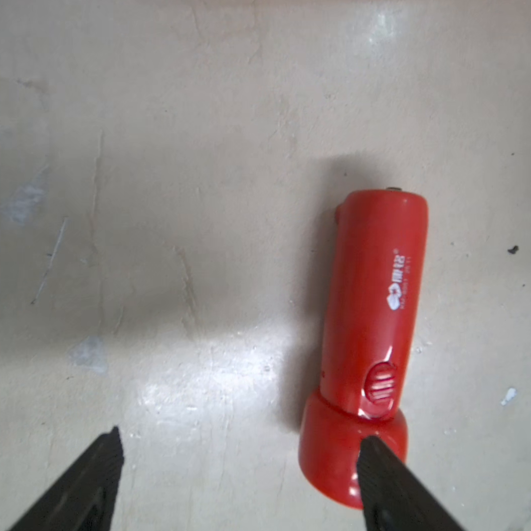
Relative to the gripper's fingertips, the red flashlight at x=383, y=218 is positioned 5.5 centimeters to the right, 4.3 centimeters up and 6.5 centimeters forward.
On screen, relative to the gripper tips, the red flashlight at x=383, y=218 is higher.
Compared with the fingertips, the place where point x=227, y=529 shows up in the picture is lower.
